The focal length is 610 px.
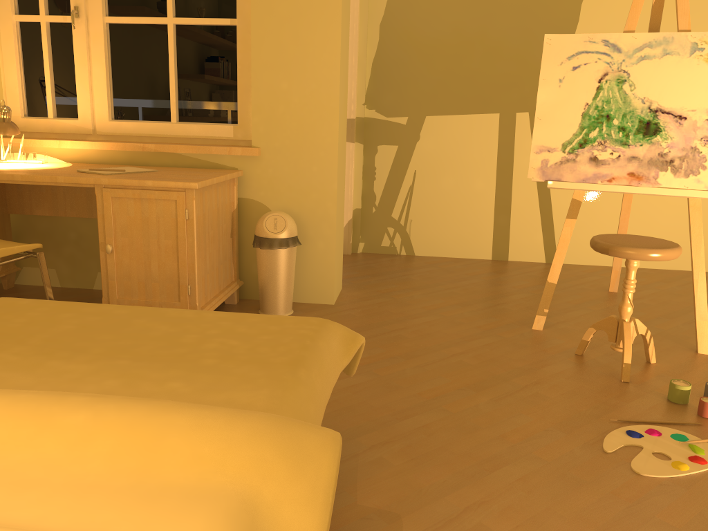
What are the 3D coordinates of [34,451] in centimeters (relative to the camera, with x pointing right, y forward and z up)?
(-54, 104, -31)

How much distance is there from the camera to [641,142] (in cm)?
285

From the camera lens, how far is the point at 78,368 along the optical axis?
1.41 meters

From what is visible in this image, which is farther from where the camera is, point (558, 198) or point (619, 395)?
point (558, 198)

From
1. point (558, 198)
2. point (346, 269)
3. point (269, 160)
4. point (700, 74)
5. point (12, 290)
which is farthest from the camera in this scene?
point (558, 198)

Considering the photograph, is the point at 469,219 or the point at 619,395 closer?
the point at 619,395

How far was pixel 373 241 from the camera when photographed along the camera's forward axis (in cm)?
472

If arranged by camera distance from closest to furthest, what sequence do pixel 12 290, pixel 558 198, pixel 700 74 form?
pixel 700 74 < pixel 12 290 < pixel 558 198

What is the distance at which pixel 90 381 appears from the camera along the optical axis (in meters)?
1.34

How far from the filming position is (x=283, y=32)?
3.09m

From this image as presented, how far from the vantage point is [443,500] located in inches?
65.8

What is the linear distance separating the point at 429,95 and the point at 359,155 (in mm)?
666

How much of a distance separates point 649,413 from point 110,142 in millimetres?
2883

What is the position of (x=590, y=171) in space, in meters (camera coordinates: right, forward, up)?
(1.13, 2.93, 0.45)

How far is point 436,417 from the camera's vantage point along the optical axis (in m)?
2.14

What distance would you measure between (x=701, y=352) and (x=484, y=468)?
1590 mm

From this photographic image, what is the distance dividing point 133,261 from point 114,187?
0.33 m

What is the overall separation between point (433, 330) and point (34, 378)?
6.58ft

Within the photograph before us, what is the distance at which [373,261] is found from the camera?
14.6 feet

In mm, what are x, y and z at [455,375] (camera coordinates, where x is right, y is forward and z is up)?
(413, 2503, -447)

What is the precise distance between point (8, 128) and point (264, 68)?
4.12ft

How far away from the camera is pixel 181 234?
2.67m

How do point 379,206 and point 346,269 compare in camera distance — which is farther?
point 379,206
